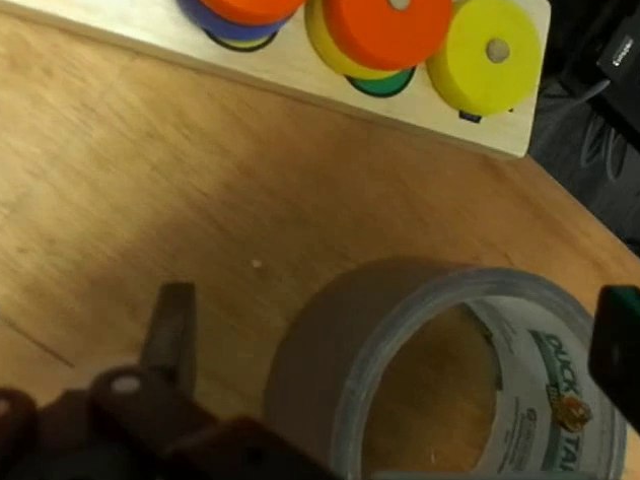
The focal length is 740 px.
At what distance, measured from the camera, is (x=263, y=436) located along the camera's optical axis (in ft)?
0.314

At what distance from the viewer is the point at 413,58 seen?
0.675 feet

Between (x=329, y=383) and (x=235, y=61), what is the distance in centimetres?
9.1

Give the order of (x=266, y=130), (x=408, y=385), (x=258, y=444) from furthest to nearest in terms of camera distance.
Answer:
(x=408, y=385) → (x=266, y=130) → (x=258, y=444)

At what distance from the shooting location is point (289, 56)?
0.212 metres

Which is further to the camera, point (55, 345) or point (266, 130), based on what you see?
point (266, 130)

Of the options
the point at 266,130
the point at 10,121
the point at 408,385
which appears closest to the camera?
the point at 10,121

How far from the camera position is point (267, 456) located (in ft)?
0.302

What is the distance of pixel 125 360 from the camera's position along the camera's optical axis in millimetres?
206

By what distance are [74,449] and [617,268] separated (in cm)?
22.2

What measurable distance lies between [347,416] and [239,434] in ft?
0.294

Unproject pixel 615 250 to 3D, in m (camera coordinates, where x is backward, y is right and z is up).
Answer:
(-0.278, 0.105, -0.003)

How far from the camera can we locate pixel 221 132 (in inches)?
8.56

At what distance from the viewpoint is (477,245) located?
254 millimetres

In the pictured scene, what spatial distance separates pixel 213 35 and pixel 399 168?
7.6 cm

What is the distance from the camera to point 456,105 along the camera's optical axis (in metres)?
0.231

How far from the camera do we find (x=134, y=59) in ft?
0.678

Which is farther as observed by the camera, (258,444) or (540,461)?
(540,461)

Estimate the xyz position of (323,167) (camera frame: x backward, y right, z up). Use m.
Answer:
(-0.231, 0.001, 0.022)

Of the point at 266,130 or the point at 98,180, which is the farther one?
the point at 266,130

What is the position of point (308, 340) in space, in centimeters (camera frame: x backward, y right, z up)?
(-21.1, -0.3, -2.8)

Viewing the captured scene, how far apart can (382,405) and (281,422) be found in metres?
0.043
